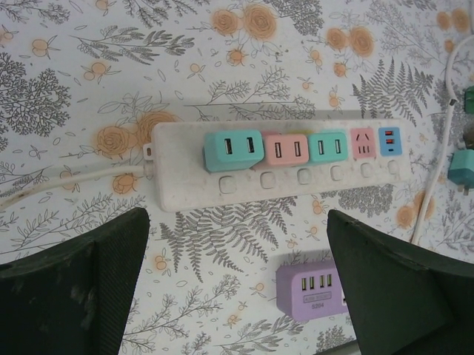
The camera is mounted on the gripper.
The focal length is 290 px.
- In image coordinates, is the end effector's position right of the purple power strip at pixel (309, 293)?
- Nope.
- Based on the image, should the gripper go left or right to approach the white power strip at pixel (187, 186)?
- Left.
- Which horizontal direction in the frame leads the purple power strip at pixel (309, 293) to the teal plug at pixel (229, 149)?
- Left.
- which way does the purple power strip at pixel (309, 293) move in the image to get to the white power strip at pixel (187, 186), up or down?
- Up.
